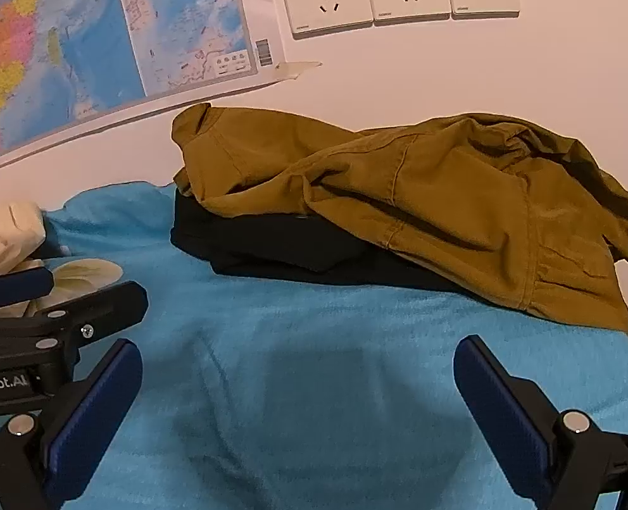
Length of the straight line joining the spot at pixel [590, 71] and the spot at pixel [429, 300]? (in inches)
14.6 inches.
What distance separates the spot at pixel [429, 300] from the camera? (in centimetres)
25.7 centimetres.
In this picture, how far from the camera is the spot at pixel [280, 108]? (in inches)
16.1 inches.
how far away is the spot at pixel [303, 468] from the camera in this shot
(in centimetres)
18.8 centimetres.
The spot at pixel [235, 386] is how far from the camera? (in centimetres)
23.9 centimetres.
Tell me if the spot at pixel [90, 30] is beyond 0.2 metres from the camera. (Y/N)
Y.
